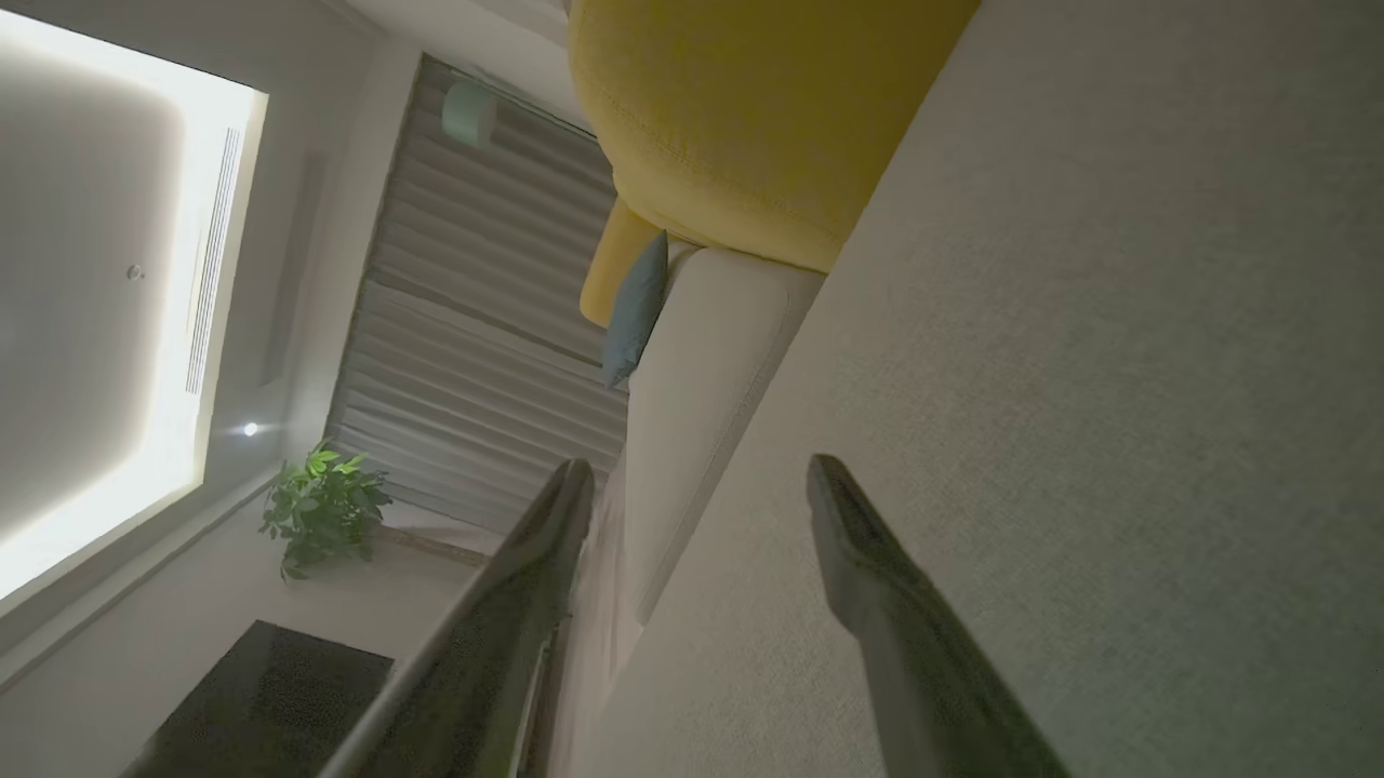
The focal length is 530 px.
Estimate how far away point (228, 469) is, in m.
3.384
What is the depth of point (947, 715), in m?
0.064
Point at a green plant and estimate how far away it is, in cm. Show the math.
Pixel: (324, 508)
Endpoints: (299, 579), (345, 458)
Size in the image = sqrt((345 - 299)^2 + (579 - 458)^2) = 129 px
Real size: about 76.4 cm
Depth = focal length * real size / size in the image = 530 * 76.4 / 129 = 313.9 cm
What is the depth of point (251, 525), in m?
3.252
